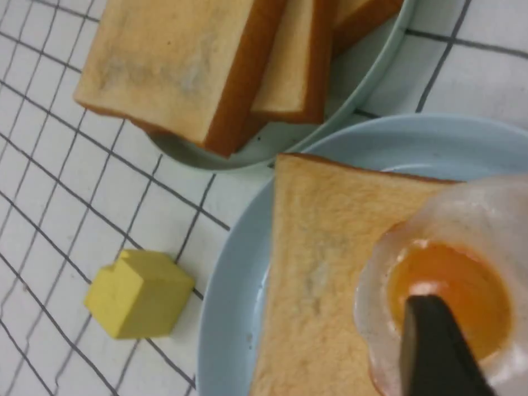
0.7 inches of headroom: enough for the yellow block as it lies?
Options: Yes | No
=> No
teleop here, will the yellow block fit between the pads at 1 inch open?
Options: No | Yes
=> No
